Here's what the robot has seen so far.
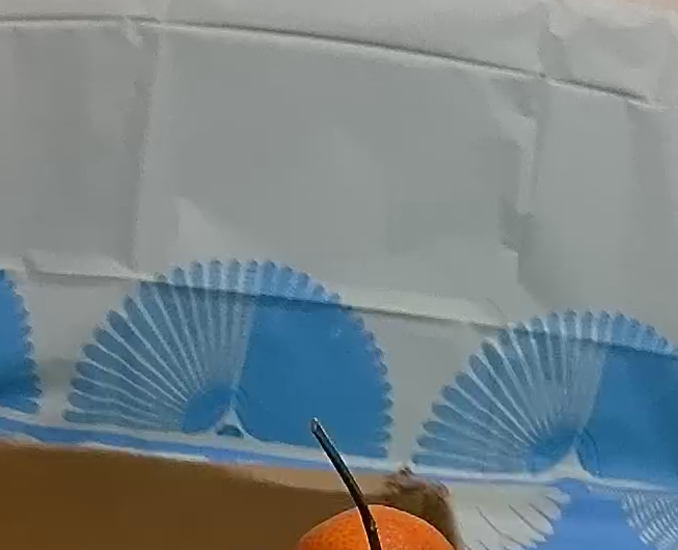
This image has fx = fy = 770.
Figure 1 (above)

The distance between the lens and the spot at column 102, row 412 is 635 millimeters.
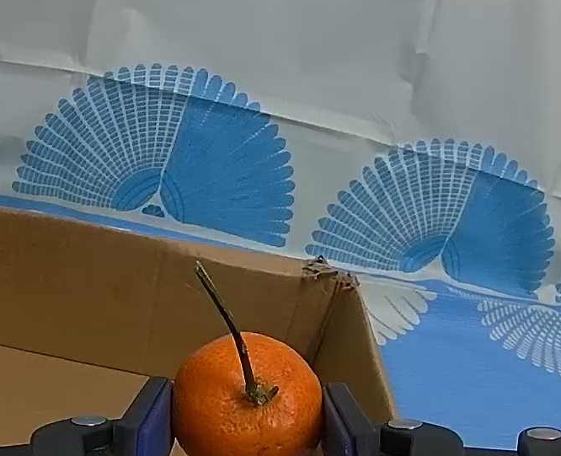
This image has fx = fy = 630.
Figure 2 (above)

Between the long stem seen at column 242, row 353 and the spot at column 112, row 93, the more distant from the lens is the spot at column 112, row 93.
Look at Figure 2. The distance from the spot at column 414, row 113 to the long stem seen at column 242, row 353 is 523 millimeters.
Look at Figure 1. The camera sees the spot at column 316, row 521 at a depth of 392 millimeters.
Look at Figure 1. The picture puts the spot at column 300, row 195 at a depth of 639 millimeters.
